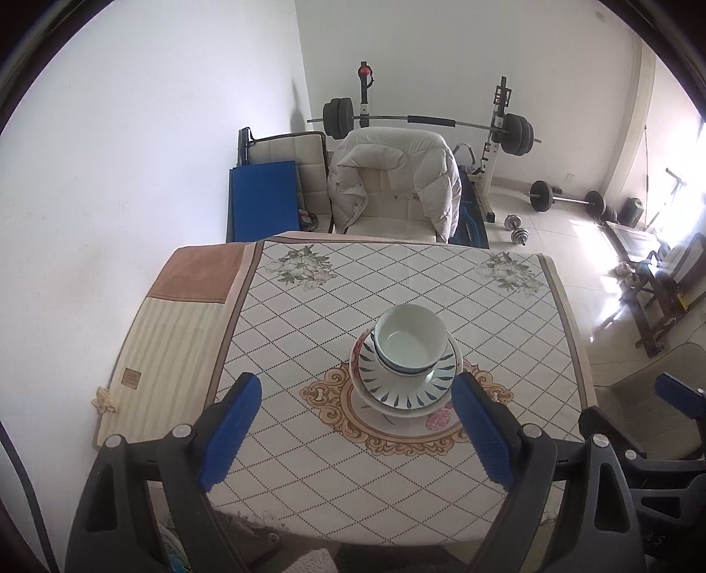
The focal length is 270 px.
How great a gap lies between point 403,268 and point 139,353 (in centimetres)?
74.0

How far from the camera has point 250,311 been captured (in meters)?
0.608

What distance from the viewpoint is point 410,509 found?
0.347 metres

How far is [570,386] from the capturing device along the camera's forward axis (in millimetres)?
432

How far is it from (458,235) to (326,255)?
1189mm

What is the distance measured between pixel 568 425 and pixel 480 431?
53.3 centimetres

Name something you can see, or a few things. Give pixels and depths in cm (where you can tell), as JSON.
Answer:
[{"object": "desk", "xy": [353, 282], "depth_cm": 63.5}, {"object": "plates", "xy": [404, 384]}, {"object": "bowls", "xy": [411, 344], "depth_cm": 45.6}]

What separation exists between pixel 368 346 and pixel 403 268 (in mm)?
242

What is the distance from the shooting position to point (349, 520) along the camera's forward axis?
1.123 ft

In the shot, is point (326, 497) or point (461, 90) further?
point (461, 90)

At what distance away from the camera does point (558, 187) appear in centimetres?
198.7

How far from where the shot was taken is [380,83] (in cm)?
158.0

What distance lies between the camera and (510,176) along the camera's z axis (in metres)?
2.068

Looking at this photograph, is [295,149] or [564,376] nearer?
[564,376]

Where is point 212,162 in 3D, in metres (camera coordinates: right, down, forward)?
(-0.576, -0.556, 0.888)

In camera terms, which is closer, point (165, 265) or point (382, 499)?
point (382, 499)

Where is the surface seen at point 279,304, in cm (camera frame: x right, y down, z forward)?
(-17.6, 1.1, 61.3)

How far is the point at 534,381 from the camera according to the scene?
0.455 metres
